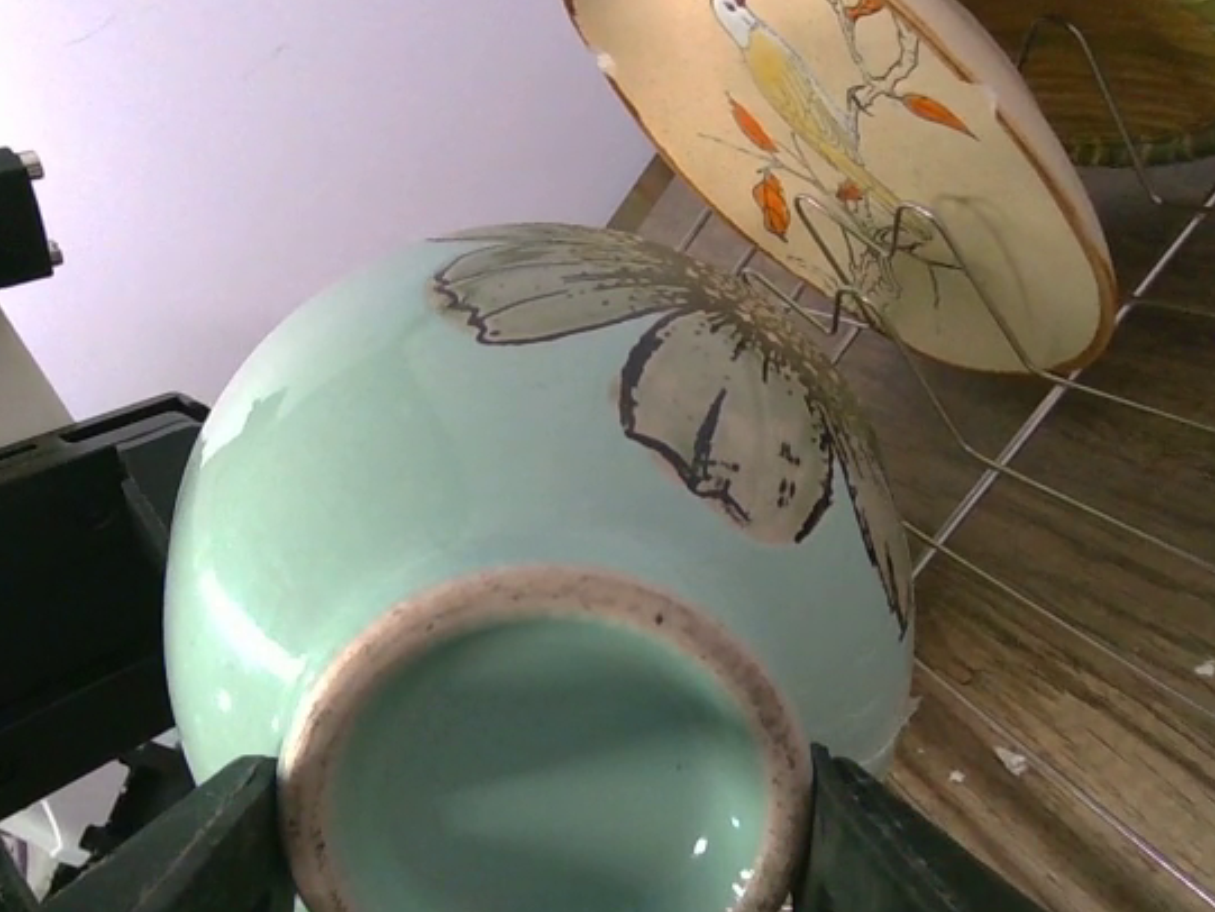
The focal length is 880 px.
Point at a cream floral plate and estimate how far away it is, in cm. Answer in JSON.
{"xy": [820, 90], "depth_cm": 25.4}
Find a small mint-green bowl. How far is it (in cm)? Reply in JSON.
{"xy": [542, 555], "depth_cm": 8.3}
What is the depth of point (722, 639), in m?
0.08
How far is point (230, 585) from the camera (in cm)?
10.0
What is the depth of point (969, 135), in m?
0.21
